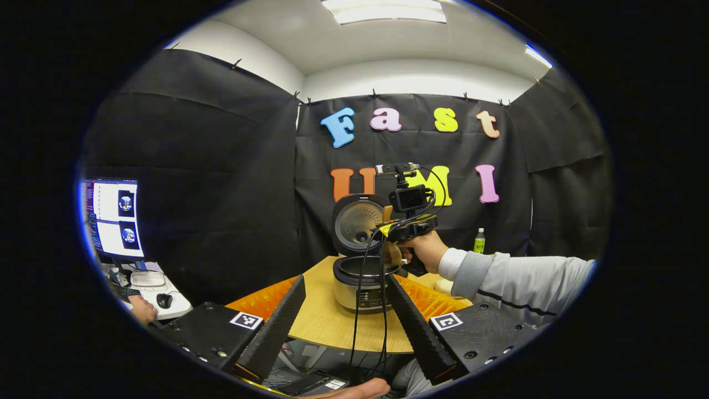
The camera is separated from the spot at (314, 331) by 33.6cm.
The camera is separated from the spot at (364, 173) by 112.9cm.
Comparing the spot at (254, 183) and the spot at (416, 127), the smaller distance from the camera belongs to the spot at (254, 183).
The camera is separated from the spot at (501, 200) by 85.5cm.
